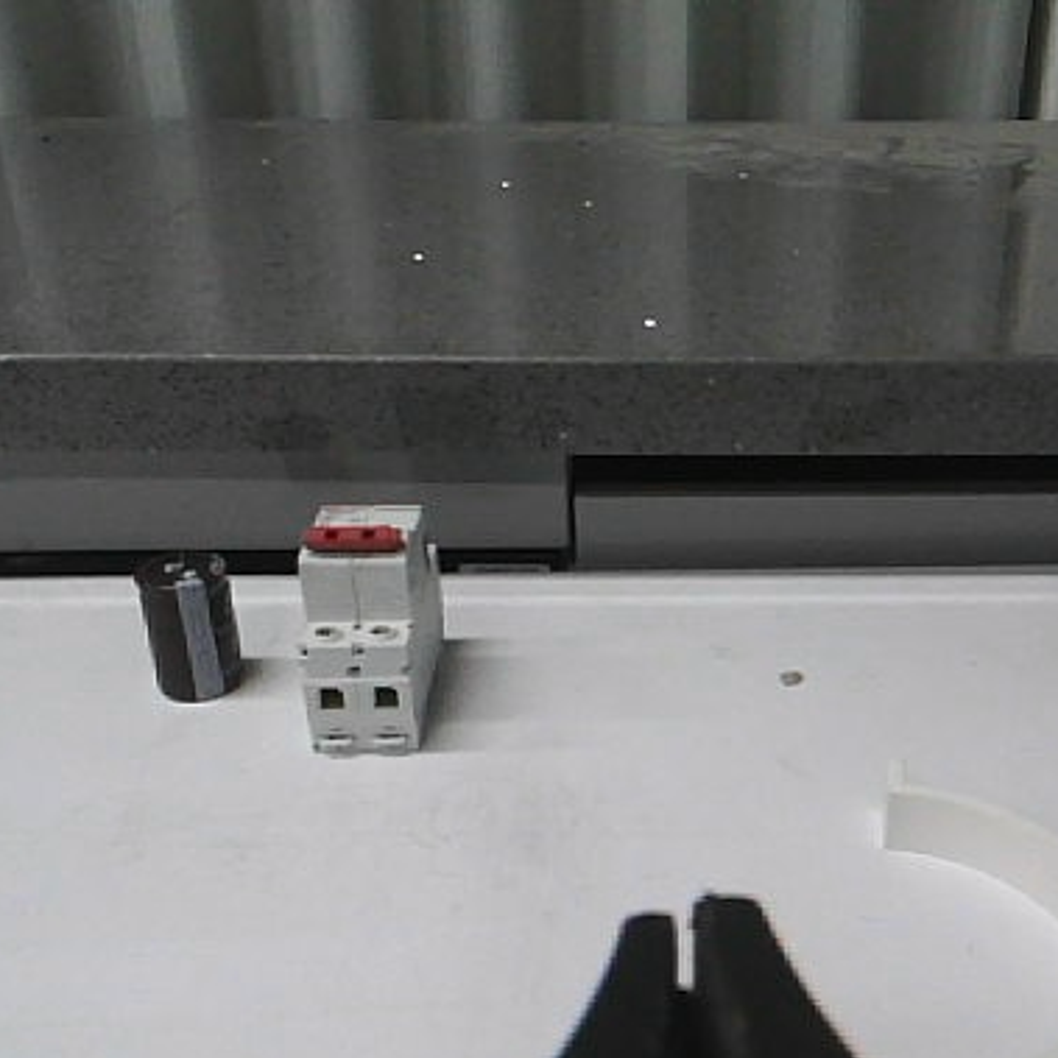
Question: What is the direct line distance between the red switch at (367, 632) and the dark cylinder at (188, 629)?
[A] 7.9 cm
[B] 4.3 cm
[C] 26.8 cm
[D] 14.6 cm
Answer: [A]

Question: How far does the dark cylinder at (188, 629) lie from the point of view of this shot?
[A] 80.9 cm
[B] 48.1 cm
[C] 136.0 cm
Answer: [B]

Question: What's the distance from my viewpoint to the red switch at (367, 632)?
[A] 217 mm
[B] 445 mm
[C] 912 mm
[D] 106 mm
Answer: [B]

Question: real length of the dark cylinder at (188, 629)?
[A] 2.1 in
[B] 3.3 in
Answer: [A]

